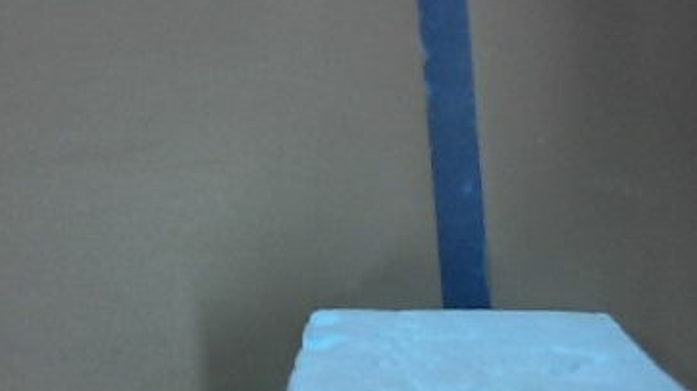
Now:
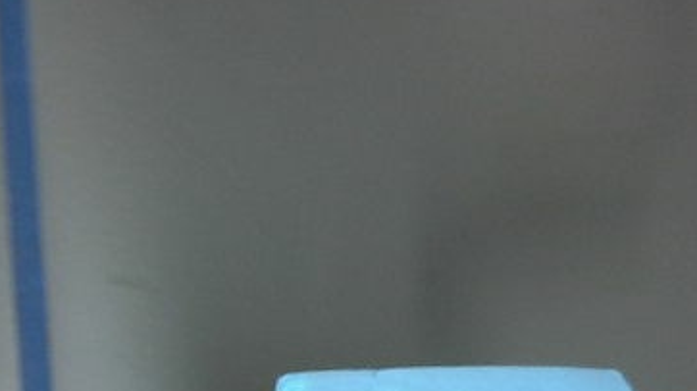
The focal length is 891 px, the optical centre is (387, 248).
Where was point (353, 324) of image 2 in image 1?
out of view
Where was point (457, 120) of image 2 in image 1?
out of view
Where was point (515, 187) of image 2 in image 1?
out of view
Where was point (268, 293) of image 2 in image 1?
out of view
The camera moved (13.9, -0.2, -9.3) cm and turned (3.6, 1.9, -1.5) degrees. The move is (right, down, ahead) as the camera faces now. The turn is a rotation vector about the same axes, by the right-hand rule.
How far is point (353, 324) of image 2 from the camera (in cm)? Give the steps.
Match in image 1: out of view, so can't triangulate
Depth: about 28.2 cm
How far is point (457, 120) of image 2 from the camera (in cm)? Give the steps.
Match in image 1: out of view, so can't triangulate
Depth: about 27.7 cm
